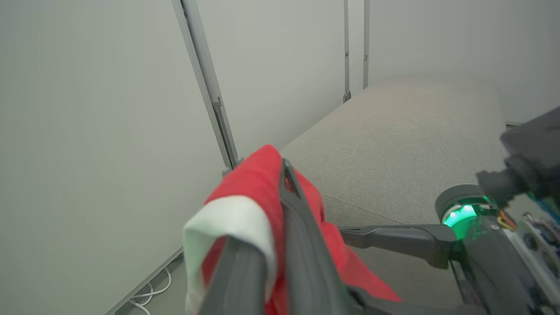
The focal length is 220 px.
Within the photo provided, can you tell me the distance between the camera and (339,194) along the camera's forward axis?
0.46 metres

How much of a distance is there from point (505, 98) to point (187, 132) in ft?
4.76

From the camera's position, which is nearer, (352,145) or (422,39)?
(352,145)

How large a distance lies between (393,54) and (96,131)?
1.44 metres

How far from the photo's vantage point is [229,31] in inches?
28.81

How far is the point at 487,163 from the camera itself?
0.43m

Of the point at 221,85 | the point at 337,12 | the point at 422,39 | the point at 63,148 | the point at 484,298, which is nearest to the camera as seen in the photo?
the point at 484,298

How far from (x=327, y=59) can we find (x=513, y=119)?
3.318 feet

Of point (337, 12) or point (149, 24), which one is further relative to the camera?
point (337, 12)

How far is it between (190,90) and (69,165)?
364mm

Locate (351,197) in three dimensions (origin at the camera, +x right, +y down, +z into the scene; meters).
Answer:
(0.148, 0.097, 0.442)

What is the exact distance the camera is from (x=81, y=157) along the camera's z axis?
18.91 inches

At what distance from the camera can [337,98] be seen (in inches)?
58.84

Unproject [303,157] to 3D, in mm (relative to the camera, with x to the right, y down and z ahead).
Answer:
(63, 18, 583)

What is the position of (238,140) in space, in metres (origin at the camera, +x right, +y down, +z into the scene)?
(-0.172, -0.043, 0.869)

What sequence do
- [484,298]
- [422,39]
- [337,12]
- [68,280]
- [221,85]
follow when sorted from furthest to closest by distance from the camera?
1. [337,12]
2. [422,39]
3. [221,85]
4. [68,280]
5. [484,298]

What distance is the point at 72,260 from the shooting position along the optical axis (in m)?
0.49

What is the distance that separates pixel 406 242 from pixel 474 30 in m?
1.31

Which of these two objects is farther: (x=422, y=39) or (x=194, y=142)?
(x=422, y=39)

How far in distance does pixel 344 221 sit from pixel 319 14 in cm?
111.0

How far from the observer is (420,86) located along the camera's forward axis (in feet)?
2.98

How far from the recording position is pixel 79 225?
0.50 m

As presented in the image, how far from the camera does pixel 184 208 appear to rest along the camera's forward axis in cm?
72.4
